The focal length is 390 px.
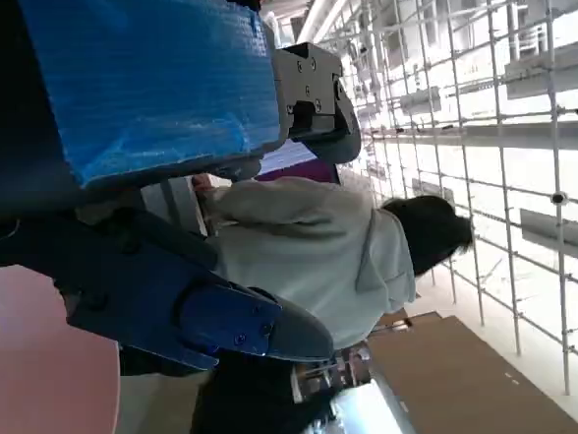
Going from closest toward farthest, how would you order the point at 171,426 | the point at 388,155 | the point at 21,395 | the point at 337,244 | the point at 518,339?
the point at 21,395, the point at 337,244, the point at 171,426, the point at 518,339, the point at 388,155

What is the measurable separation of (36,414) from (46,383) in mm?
23

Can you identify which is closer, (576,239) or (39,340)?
(39,340)

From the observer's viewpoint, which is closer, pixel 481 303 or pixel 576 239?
pixel 576 239

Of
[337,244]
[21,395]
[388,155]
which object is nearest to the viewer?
[21,395]

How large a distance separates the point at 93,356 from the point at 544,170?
3.743 metres

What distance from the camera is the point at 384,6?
4.698 metres

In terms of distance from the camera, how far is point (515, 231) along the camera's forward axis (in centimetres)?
367.6

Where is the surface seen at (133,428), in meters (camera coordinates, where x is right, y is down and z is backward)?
(-0.877, 1.189, -2.125)

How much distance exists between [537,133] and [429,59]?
167.8cm

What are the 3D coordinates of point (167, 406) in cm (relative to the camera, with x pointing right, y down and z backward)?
(-85.3, 133.3, -266.2)

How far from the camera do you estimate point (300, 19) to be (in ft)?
17.574

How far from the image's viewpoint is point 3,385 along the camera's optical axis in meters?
0.276

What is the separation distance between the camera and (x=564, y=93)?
2.812 m

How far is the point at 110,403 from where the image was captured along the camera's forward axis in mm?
300

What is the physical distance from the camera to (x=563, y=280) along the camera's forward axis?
318.8cm

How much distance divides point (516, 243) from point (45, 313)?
414.2 centimetres

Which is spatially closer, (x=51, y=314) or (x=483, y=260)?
(x=51, y=314)

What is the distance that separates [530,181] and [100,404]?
3.855 metres

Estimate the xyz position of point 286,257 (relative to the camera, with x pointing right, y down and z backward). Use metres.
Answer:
(-0.005, 0.079, -0.754)

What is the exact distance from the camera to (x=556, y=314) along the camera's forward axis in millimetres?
3341

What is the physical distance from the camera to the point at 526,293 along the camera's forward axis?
3.673 m

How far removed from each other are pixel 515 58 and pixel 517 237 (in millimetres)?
1610
